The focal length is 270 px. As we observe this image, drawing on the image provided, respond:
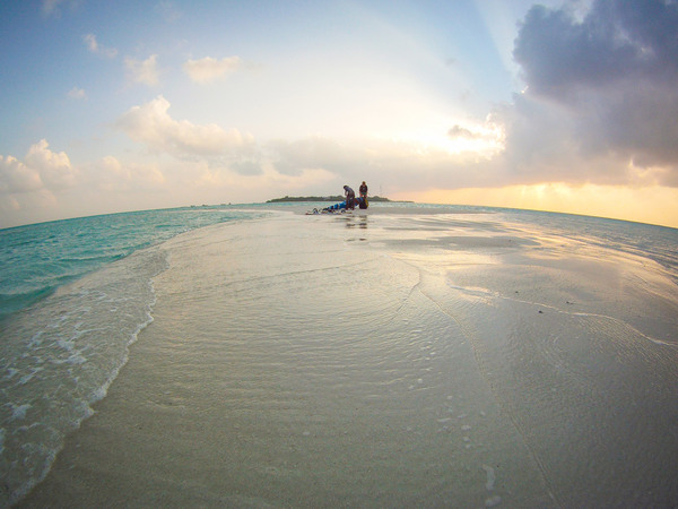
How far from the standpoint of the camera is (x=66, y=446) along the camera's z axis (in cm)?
183

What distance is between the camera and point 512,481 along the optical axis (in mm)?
1513

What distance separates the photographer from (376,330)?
3287 mm

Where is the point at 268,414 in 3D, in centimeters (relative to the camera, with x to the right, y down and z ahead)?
(-52, 118, 202)

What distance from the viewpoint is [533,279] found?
215 inches

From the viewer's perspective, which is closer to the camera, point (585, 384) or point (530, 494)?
point (530, 494)

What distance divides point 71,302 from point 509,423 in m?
6.50

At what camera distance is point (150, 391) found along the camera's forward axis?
7.57 ft

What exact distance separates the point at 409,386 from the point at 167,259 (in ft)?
26.9

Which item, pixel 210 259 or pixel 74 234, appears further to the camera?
pixel 74 234

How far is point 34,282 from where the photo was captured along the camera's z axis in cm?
644

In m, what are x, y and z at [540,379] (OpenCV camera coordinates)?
(1.73, 1.07, 2.36)

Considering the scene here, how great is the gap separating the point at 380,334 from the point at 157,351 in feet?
8.08

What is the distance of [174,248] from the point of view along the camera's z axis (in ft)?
34.0

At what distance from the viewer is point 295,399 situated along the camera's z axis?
2168 millimetres

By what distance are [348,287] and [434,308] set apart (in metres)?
1.53

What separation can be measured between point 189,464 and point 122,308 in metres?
3.73

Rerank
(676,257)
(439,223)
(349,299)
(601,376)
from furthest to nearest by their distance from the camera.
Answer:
(439,223), (676,257), (349,299), (601,376)

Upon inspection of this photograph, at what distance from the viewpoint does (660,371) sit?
8.28ft

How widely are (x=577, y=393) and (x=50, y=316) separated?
263 inches

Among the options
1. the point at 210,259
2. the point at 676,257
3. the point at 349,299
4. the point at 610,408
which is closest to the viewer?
the point at 610,408

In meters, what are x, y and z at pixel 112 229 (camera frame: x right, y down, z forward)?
(-18.20, -2.04, 22.03)

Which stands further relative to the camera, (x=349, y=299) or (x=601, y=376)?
(x=349, y=299)
